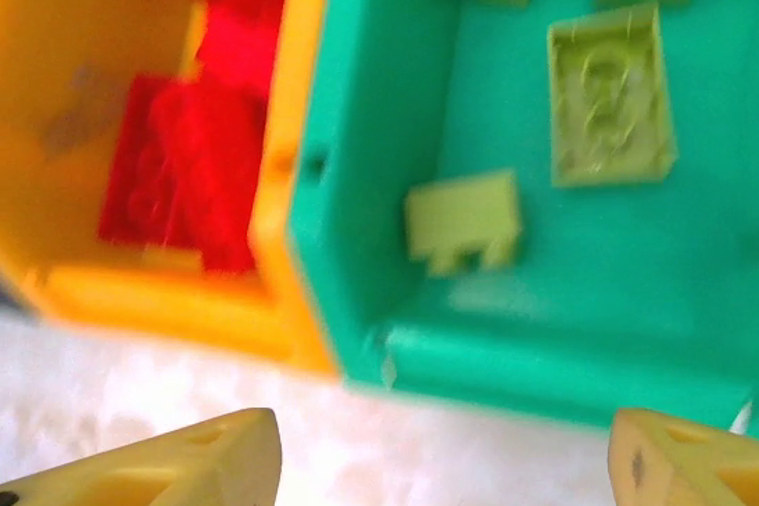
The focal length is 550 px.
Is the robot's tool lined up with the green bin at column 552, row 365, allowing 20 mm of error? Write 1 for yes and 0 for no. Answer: 0
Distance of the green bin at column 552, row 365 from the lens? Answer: around 136 mm
